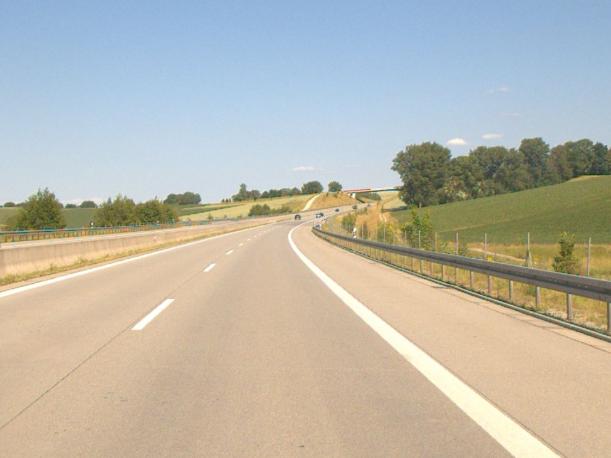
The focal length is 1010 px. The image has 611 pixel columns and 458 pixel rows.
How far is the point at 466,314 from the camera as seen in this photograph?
18004 mm

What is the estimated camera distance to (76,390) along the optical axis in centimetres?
926

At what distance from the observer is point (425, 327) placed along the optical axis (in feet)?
50.4

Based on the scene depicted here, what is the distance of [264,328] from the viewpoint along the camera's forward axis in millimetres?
14979

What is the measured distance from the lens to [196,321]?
15.8 m

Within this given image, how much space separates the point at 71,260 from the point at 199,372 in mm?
24918

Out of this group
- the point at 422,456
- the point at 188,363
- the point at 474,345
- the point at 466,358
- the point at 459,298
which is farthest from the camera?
the point at 459,298

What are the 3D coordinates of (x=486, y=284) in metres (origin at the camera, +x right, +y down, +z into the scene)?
(4.53, 1.33, 25.44)

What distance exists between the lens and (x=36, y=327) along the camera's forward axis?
14527 mm

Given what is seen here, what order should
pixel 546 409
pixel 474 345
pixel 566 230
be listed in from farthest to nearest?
pixel 566 230 > pixel 474 345 > pixel 546 409

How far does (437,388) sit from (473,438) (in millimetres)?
2224

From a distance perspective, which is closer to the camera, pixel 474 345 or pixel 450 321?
pixel 474 345

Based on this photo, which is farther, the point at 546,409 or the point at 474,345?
the point at 474,345

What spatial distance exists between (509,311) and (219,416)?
11.6 meters

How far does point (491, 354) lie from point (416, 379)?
238 centimetres

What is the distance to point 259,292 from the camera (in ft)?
74.7

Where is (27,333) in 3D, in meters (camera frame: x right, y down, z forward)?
(-3.83, 1.37, 13.90)

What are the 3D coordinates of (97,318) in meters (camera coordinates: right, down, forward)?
(-3.32, 1.37, 16.08)

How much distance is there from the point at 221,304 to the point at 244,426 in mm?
11374

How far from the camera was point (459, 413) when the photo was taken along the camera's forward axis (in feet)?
27.4

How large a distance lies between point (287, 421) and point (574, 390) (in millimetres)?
3130

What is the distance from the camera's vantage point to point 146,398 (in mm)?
8900

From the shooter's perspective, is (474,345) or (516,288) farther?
(516,288)
